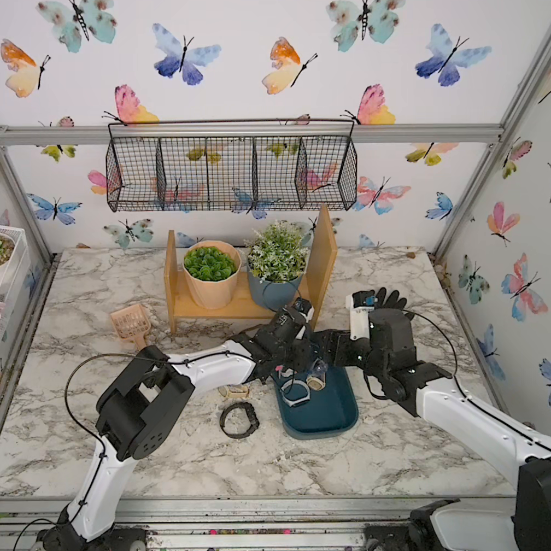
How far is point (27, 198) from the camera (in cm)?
110.6
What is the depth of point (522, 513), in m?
0.44
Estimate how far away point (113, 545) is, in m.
0.75
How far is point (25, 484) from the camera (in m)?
0.83
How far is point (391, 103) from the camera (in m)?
0.93
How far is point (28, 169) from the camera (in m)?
1.04
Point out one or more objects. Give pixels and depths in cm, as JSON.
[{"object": "pink pot green plant", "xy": [211, 268], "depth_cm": 93.2}, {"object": "black watch", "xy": [254, 425], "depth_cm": 87.1}]
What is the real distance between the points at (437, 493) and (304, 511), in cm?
26.8
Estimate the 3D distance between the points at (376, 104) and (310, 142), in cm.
16.7
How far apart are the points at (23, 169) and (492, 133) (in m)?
1.13
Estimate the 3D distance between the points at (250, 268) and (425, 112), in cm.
53.6
